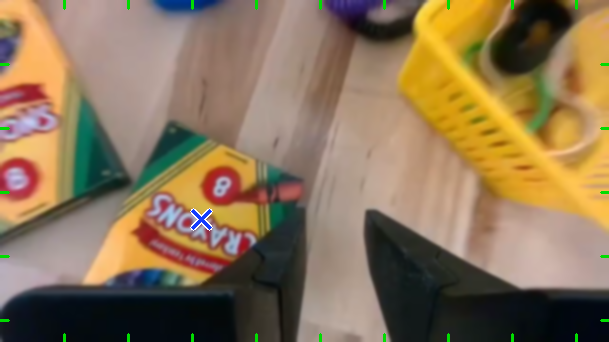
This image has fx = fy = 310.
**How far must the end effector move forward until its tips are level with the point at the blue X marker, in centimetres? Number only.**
2.5

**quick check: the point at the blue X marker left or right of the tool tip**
left

